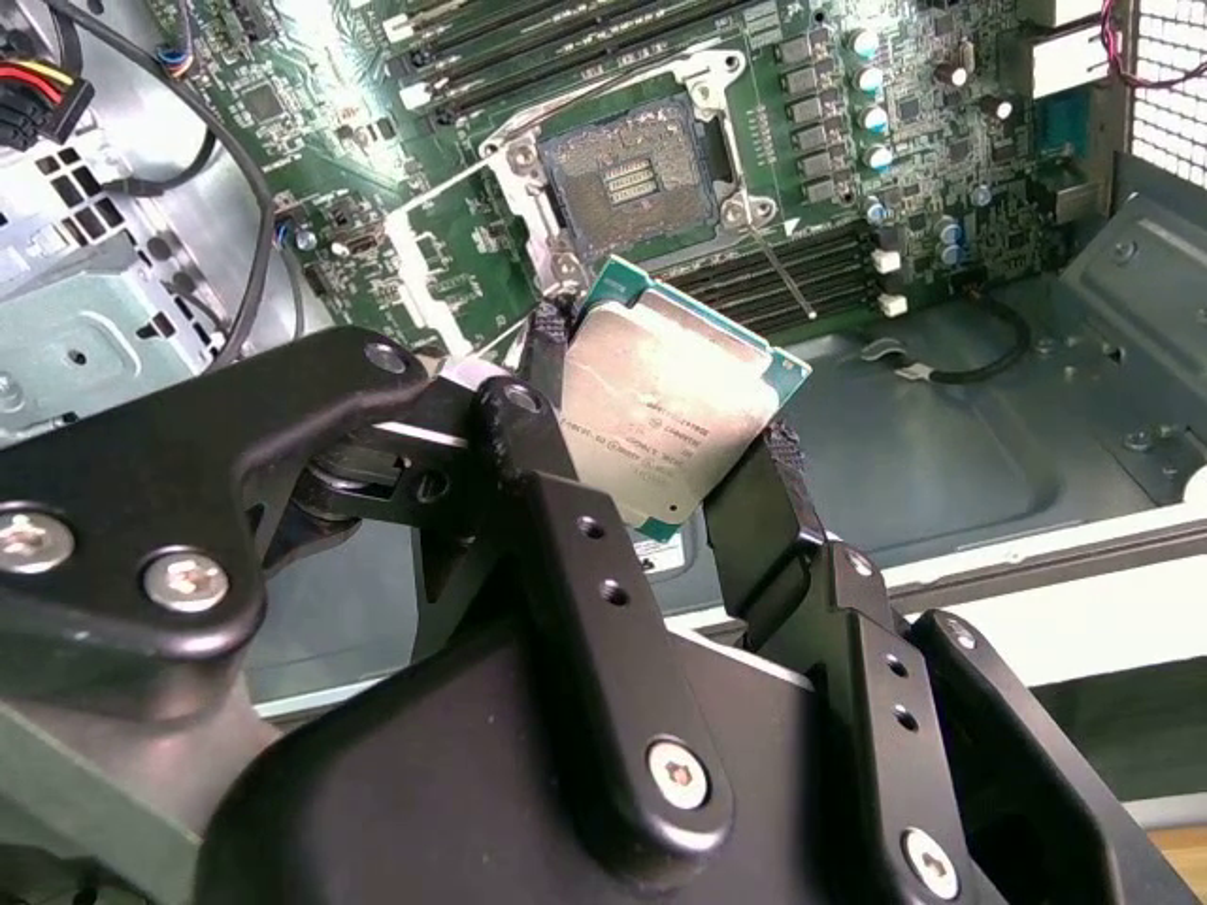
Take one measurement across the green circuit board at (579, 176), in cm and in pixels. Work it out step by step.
Real size ≈ 29.9 cm
Endpoints: (268, 176), (1032, 176)
Apparent size = 1032 - 268 = 764 px
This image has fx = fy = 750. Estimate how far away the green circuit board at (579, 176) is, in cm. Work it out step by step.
Depth = focal length × real size / apparent size = 750 × 29.9 / 764 = 29.4 cm
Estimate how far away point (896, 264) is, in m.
0.290
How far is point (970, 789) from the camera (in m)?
0.100
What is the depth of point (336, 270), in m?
0.317
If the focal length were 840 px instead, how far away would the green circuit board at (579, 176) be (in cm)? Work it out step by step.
Depth = focal length × real size / apparent size = 840 × 29.9 / 764 = 32.9 cm
